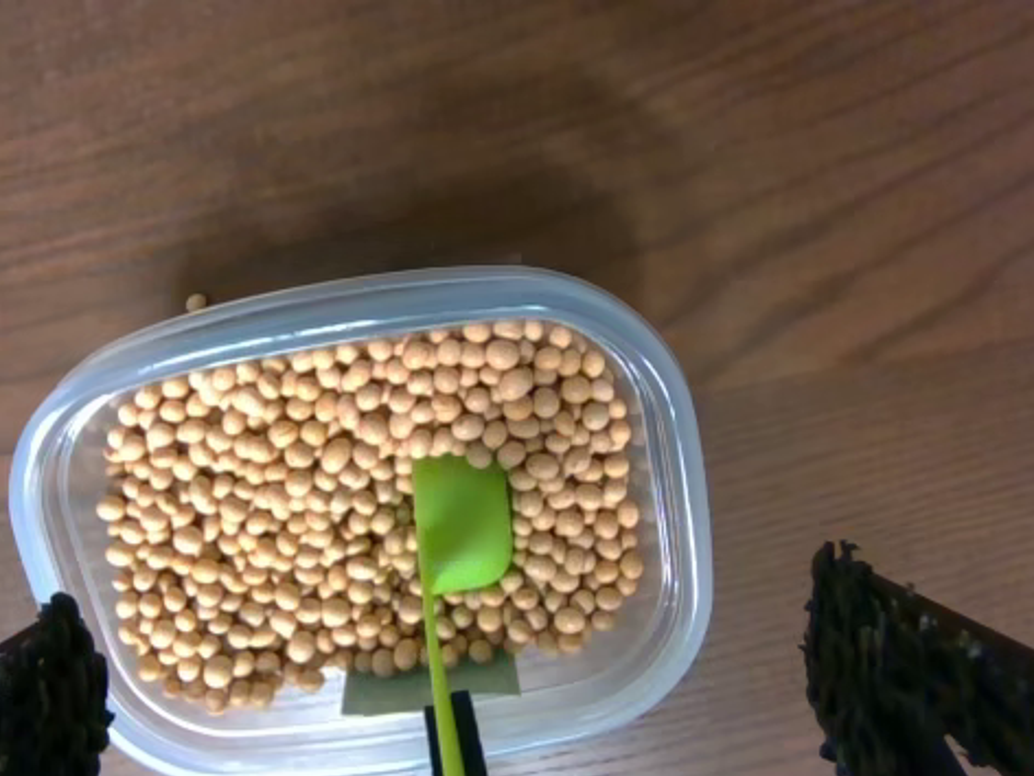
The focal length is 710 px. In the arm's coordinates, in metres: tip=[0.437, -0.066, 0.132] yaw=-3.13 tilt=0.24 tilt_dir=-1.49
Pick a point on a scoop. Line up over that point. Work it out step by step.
Scoop: pixel (461, 492)
Where the gripper would land: (435, 471)
Error right in the picture ~ 0.006 m
Error up in the picture ~ -0.005 m
Picture right, in the arm's axes = (cos(yaw), sin(yaw)) = (cos(-3.13), sin(-3.13)) = (-1.000, -0.012)
Picture up, in the arm's axes = (-sin(yaw), cos(yaw)) = (0.012, -1.000)
Move = error right * picture right + error up * picture up = 0.006 * (-1.000, -0.012) + (-0.005) * (0.012, -1.000) = (-0.006, 0.005) m
Goal = tip + move = (0.437, -0.066) + (-0.006, 0.005) = (0.431, -0.061) m
Length of the move = sqrt((-0.006)**2 + 0.005**2) = 0.008 m
Lined up before moving (within 0.02 m)? 0.008 < 0.02, so yes
